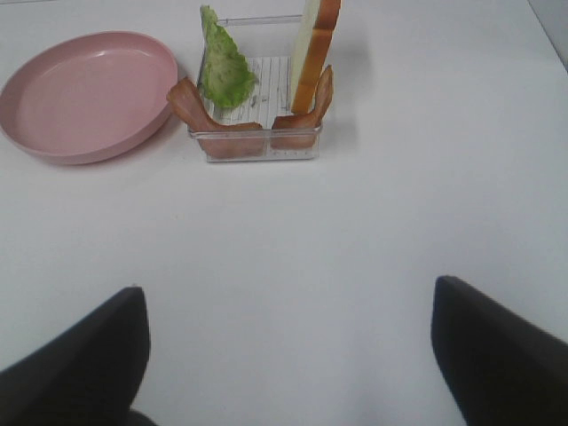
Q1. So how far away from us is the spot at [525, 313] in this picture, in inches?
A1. about 13.9in

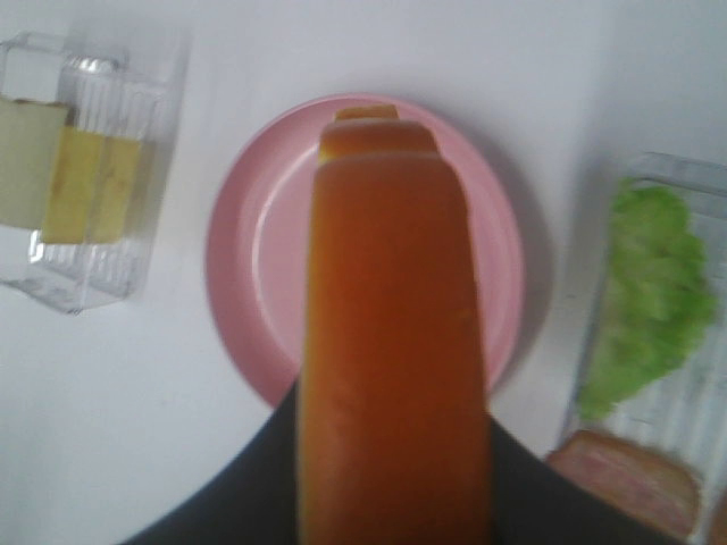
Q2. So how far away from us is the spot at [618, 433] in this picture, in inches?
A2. about 11.8in

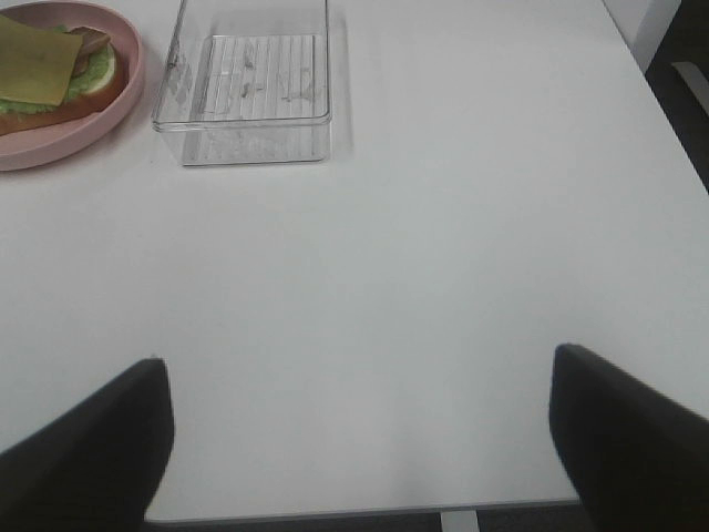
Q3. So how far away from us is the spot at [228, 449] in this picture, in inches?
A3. about 12.6in

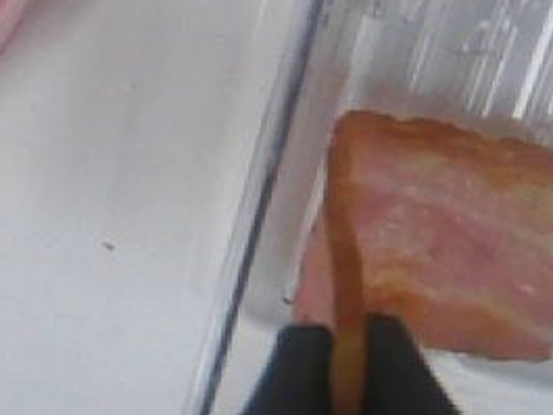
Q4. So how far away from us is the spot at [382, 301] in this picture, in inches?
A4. about 7.6in

